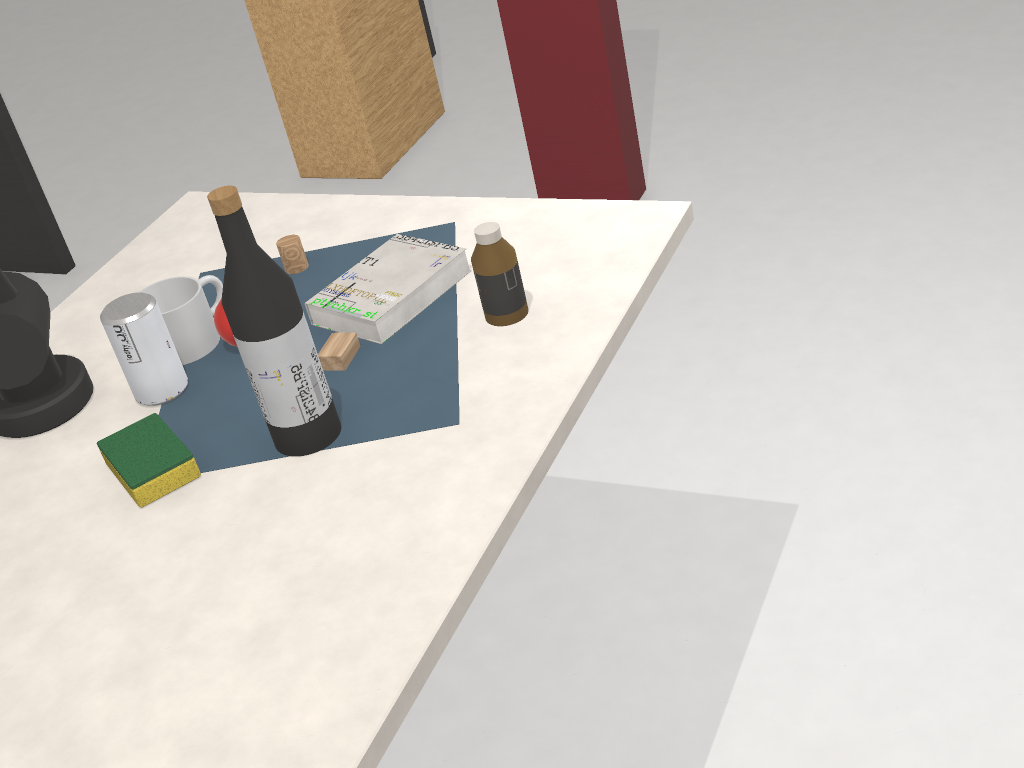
Input: In this image, is the sponge @ 148,459 narrower than 0.1 ft? Yes or no?
Output: No.
Input: More than 0.082 ft wide: is that true of the bottle @ 498,277? Yes or no?
Output: Yes.
